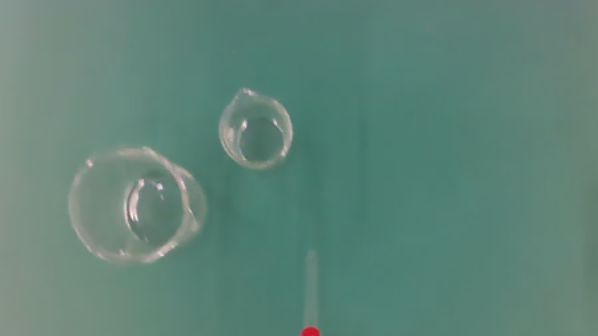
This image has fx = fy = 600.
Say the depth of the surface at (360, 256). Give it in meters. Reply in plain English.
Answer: Approximately 0.552 meters.
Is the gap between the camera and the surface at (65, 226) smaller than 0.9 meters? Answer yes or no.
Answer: yes
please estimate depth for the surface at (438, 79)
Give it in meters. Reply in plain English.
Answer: Estimated at 0.565 meters.
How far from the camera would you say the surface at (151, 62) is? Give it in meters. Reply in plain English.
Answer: Looks like 0.569 meters.
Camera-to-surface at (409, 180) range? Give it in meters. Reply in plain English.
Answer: The camera is 0.557 meters from the surface at (409, 180).
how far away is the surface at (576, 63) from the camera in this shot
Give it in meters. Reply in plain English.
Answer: The camera is 0.564 meters from the surface at (576, 63).
